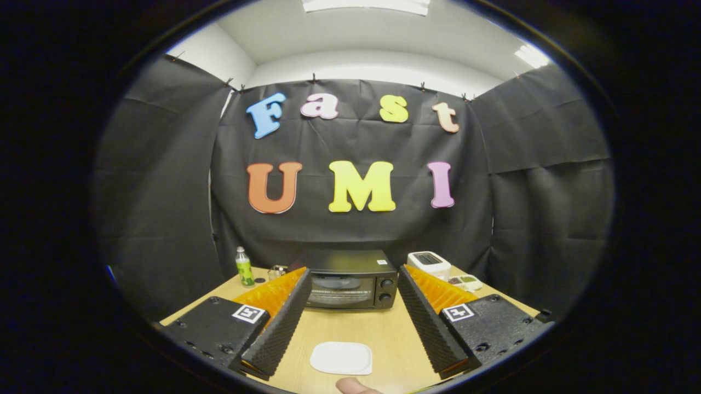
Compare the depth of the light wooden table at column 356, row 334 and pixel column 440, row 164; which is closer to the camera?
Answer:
light wooden table at column 356, row 334
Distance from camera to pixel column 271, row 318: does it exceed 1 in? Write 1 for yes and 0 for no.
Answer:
1
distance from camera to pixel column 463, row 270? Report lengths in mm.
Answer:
927
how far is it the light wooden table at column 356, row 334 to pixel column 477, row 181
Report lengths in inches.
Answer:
45.2
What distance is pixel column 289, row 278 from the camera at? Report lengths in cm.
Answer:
12.1
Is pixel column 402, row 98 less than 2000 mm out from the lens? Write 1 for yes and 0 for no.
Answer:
1
